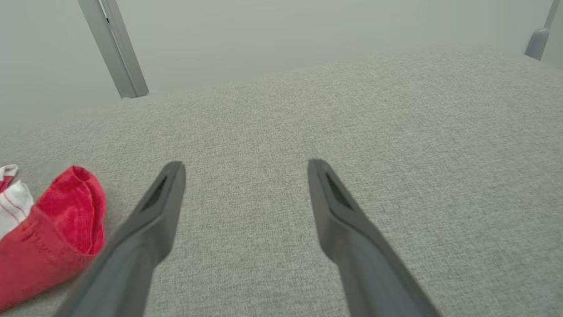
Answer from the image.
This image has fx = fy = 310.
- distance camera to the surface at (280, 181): 244 mm
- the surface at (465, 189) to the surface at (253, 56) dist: 564 mm
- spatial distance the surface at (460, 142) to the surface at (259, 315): 210 mm
